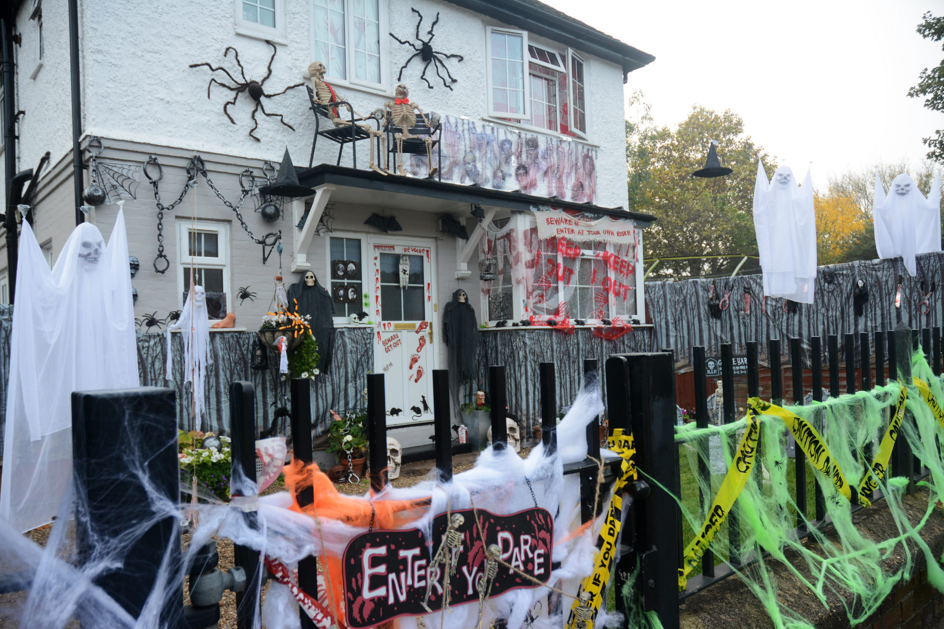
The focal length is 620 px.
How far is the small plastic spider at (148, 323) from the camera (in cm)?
655.5
